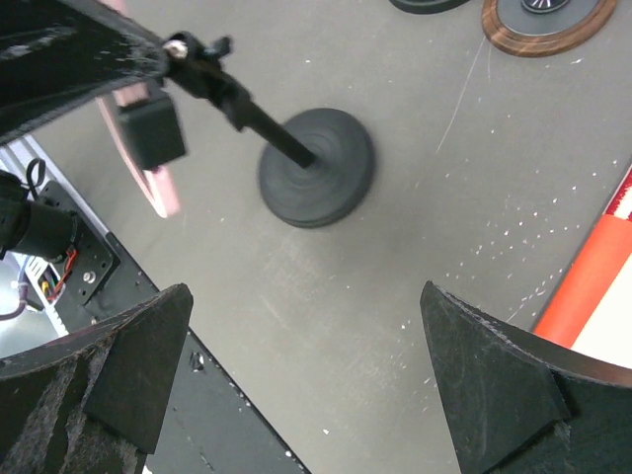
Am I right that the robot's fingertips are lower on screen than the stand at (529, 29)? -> yes
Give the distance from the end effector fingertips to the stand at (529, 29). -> approximately 294 mm
